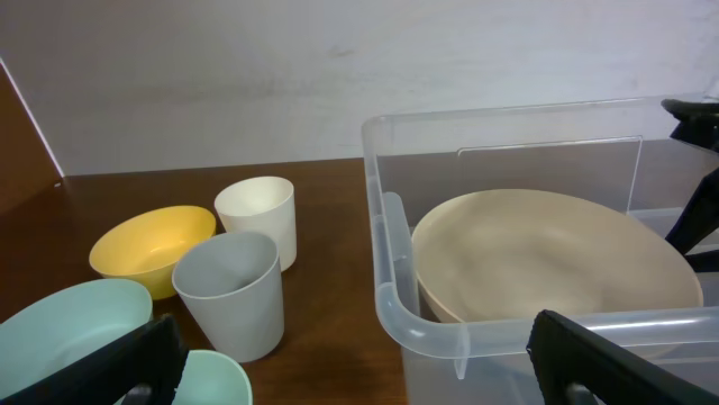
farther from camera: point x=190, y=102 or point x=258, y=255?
point x=190, y=102

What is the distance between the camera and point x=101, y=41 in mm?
560 millimeters

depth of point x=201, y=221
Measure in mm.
415 millimeters

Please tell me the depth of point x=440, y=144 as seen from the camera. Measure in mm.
377 millimeters

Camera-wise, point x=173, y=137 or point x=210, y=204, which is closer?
point x=210, y=204

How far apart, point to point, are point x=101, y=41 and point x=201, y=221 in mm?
379 millimeters

